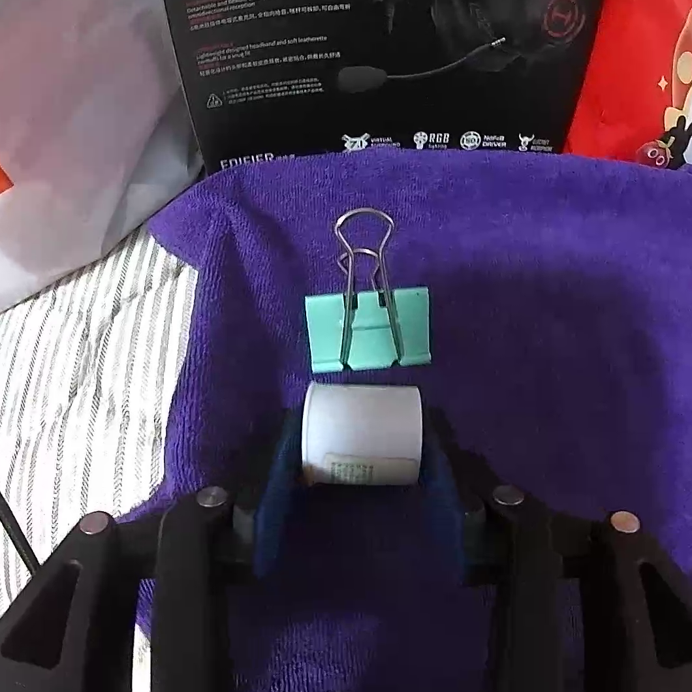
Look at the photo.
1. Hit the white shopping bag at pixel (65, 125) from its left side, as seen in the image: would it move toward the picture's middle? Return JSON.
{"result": "yes"}
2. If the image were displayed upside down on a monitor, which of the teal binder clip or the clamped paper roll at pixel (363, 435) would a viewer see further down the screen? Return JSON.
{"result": "the teal binder clip"}
